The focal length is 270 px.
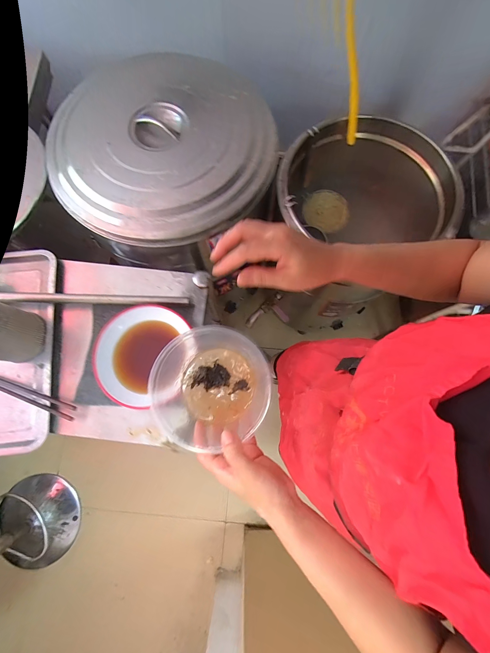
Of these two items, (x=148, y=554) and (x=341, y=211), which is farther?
(x=148, y=554)

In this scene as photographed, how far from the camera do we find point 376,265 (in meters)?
0.327

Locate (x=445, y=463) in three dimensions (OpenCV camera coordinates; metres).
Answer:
(0.152, 0.104, 0.204)

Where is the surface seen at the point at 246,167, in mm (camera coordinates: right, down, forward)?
(3, -351, 593)

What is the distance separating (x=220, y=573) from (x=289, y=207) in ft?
4.636

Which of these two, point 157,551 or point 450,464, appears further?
point 157,551

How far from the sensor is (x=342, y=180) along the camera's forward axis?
845 mm

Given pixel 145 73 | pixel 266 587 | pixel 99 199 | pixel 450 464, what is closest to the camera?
pixel 450 464

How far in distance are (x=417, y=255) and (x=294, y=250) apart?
0.173 meters

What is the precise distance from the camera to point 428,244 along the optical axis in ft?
1.159

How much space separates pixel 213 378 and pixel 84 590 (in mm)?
1446

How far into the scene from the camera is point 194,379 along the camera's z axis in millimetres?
378

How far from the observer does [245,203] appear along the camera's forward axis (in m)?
0.585

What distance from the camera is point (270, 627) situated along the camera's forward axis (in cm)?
70.1

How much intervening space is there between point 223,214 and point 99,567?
57.37 inches

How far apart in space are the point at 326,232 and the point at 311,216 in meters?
0.069

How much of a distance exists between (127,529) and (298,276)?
4.632 ft

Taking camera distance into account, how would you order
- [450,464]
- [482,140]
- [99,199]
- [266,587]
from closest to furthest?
[450,464]
[99,199]
[482,140]
[266,587]

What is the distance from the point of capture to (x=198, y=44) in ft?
2.817

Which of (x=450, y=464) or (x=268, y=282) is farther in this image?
(x=268, y=282)

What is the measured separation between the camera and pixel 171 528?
122.6 centimetres

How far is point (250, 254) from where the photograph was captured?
290mm

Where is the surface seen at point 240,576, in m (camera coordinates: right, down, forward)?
(-0.020, 1.028, 1.106)
